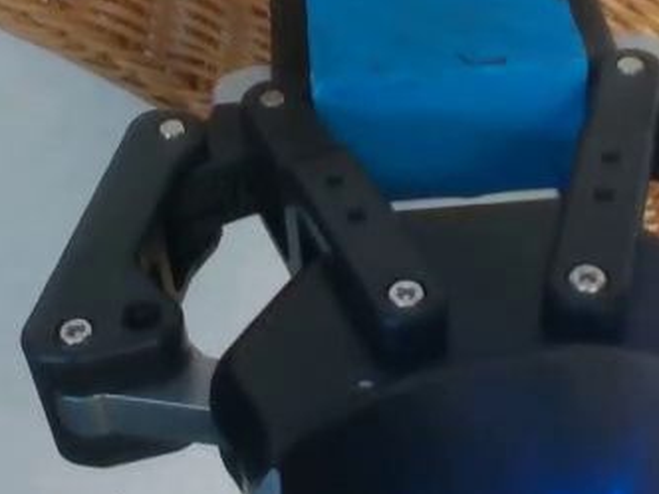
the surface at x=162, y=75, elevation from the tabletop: 6.5 centimeters.
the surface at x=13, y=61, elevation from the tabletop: 0.0 centimeters.
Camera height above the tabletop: 34.9 centimeters.
